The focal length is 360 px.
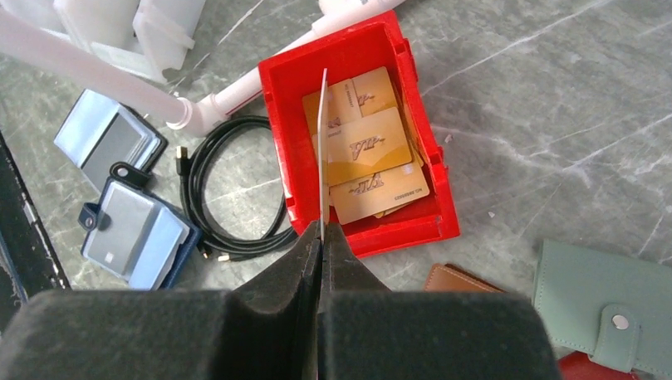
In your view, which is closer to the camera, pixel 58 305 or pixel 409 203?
pixel 58 305

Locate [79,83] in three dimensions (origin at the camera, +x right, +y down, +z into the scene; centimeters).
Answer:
(-19.0, -7.9, 26.5)

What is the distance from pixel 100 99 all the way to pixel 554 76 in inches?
19.90

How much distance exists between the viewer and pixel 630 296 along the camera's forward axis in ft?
0.826

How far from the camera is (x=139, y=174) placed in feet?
1.311

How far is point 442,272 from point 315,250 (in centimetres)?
22.0

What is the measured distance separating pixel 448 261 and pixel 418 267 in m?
0.027

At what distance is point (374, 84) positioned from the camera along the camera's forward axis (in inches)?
13.34

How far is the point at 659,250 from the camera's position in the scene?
0.891ft

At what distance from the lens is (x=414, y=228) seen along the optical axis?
28.5cm

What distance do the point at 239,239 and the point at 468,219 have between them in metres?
0.225

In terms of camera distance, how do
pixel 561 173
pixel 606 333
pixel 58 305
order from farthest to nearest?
pixel 561 173 > pixel 606 333 > pixel 58 305

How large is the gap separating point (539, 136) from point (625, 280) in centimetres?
12.6

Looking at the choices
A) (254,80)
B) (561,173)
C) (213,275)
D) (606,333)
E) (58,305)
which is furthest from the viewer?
(213,275)

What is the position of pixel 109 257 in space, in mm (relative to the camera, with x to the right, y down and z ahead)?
(-257, 77, 408)

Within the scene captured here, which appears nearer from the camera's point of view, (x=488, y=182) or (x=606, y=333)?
(x=606, y=333)

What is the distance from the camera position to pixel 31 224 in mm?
476

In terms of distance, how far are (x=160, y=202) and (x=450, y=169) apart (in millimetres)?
318

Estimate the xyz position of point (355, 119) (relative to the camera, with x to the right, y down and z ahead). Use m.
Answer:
(0.019, -0.067, 0.338)

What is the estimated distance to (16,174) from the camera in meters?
0.498

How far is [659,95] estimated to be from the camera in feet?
0.925

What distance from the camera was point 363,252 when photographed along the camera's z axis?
30.5 cm

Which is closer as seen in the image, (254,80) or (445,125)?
(445,125)
